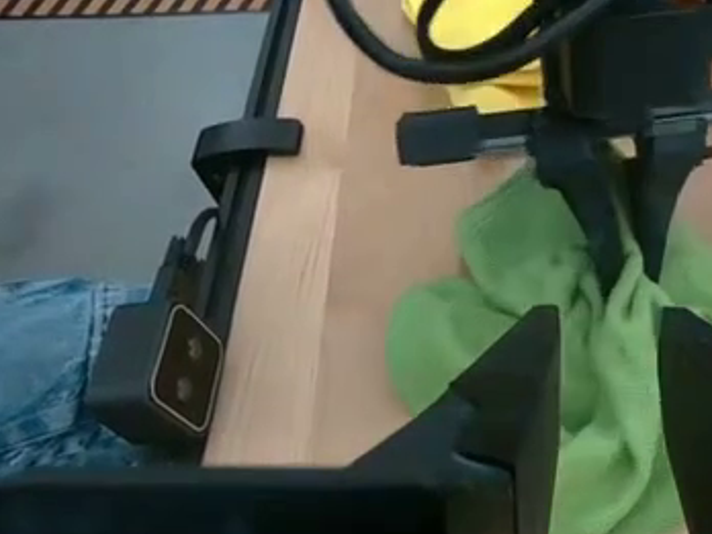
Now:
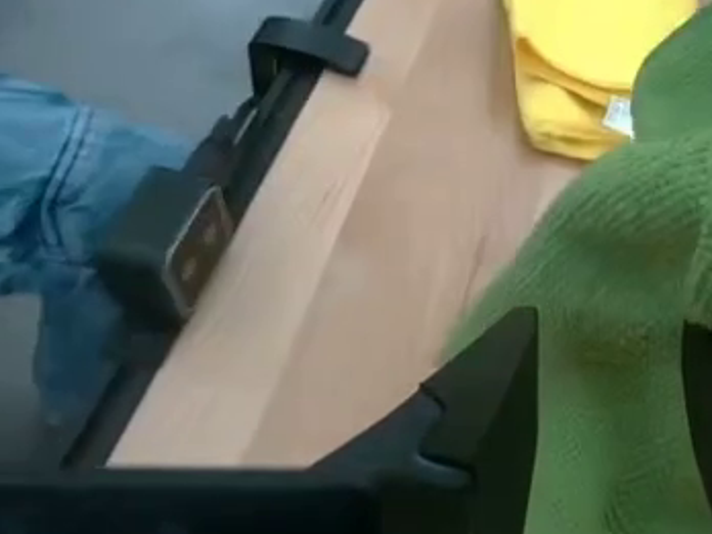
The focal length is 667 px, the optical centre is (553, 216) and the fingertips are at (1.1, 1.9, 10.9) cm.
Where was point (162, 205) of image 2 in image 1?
[132, 340]
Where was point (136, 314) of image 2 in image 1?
[157, 446]
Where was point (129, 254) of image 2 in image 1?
[114, 396]
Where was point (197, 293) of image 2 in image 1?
[207, 406]
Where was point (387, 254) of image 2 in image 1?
[375, 303]
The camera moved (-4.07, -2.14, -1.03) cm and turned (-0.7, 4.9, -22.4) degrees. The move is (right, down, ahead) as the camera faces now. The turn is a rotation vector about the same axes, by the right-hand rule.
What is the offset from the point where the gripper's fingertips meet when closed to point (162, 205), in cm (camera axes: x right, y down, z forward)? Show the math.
Match in image 1: (132, 340)
Lens distortion: small
Without the rotation = (132, 340) rotated by (0.7, -4.9, 22.4) degrees = (34, 148)
Disparity in x = 34 - 162 = -128 px
Pixels from centre = 34 - 553 = -519 px
Depth = (focal length · move right - pixels from centre · move ahead) / disparity = (667 · (-4.07) - (-519) · (-1.03)) / (-128) = (-2714.69 - 534.57) / (-128) = -3249.26 / (-128) = 25.4 cm
Right of the camera ≈ -15.1 cm
Down from the camera ≈ -0.4 cm
From the fingertips = (right, down, depth) - fingertips = (-15.1, -0.4, 25.4) - (1.1, 1.9, 10.9) = (-16.2, -2.3, 14.5) cm
Would the fingertips close on that exact spot? no
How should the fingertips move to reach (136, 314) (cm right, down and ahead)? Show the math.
Match in image 1: (157, 446)
Lens distortion: small
Without the rotation = (157, 446) rotated by (0.7, -4.9, 22.4) degrees = (17, 262)
Disparity in x = 17 - 136 = -119 px
Pixels from centre = 17 - 553 = -536 px
Depth = (focal length · move right - pixels from centre · move ahead) / disparity = (667 · (-4.07) - (-536) · (-1.03)) / (-119) = (-2714.69 - 552.08) / (-119) = -3266.77 / (-119) = 27.5 cm
Right of the camera ≈ -17.5 cm
Down from the camera ≈ 4.1 cm
From the fingertips = (right, down, depth) - fingertips = (-17.5, 4.1, 27.5) - (1.1, 1.9, 10.9) = (-18.6, 2.2, 16.6) cm
Would the fingertips close on that exact spot? no
